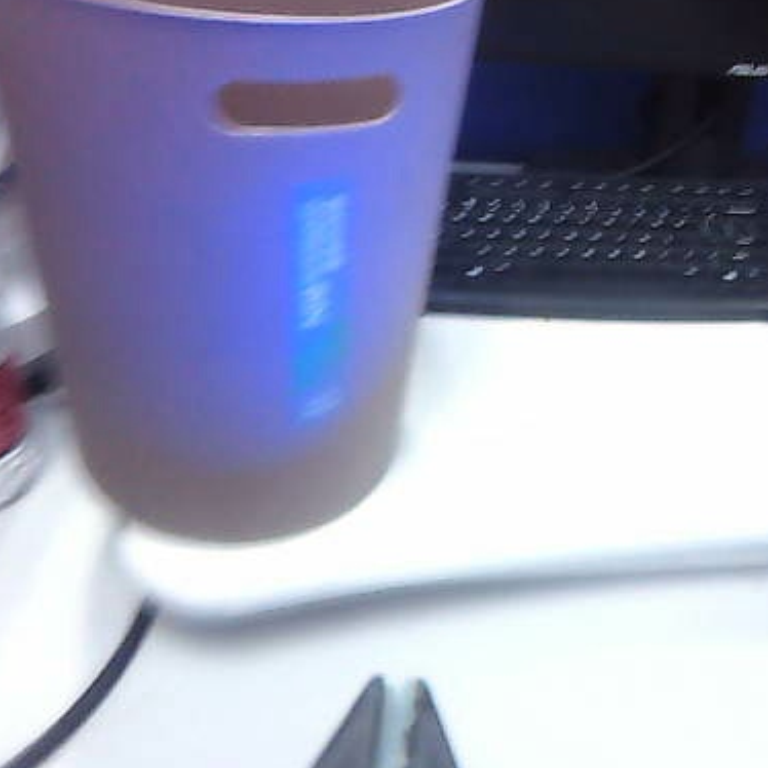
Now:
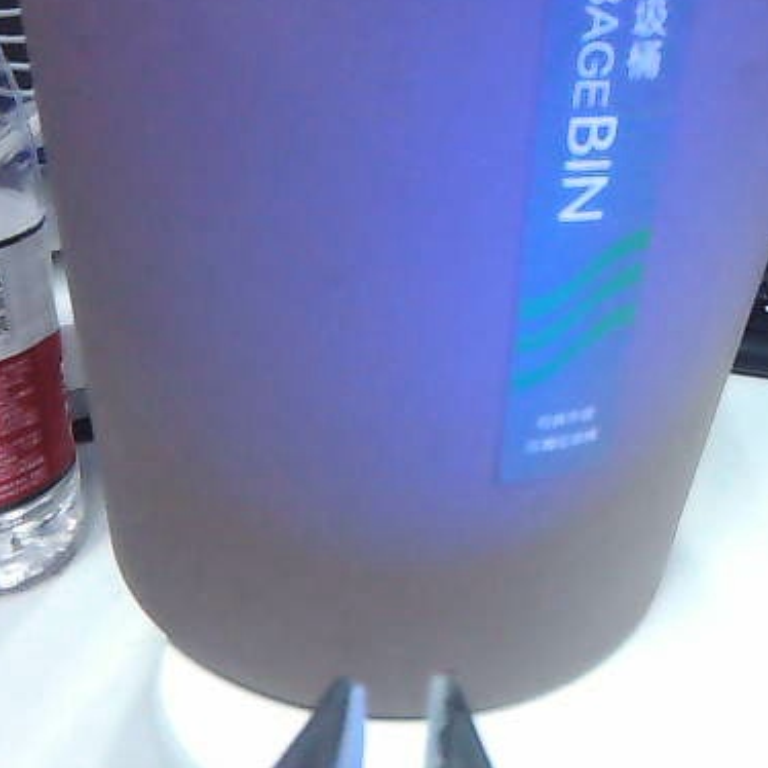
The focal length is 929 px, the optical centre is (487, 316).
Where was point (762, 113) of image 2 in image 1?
[388, 261]
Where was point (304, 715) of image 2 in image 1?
[207, 544]
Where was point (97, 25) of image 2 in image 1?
[82, 263]
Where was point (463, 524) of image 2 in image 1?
[276, 448]
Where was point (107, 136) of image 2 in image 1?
[88, 303]
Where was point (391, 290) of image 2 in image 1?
[230, 359]
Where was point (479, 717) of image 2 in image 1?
[298, 535]
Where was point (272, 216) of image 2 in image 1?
[172, 335]
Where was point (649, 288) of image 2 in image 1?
[348, 339]
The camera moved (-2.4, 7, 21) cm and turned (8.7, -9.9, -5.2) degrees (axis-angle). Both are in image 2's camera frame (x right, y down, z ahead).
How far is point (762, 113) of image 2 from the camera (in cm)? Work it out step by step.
In image 1: (388, 261)
Lens distortion: small
With the camera's turn undone = (388, 261) rotated by (-8.7, 9.9, 5.2) degrees = (548, 401)
Disparity in y = 401 - 113 = 288 px
Pixels from centre = 401 - 316 = 85 px
Depth = (focal length · move down - pixels from centre · move ahead) / disparity = (929 · 7 - 85 · 21) / 288 = (6503 - 1785) / 288 = 4718 / 288 = 16.4 cm
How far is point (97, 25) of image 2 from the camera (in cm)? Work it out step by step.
In image 1: (82, 263)
Lens distortion: small
With the camera's turn undone = (82, 263) rotated by (-8.7, 9.9, 5.2) degrees = (261, 376)
Disparity in y = 376 - 25 = 351 px
Pixels from centre = 376 - 316 = 60 px
Depth = (focal length · move down - pixels from centre · move ahead) / disparity = (929 · 7 - 60 · 21) / 351 = (6503 - 1260) / 351 = 5243 / 351 = 14.9 cm
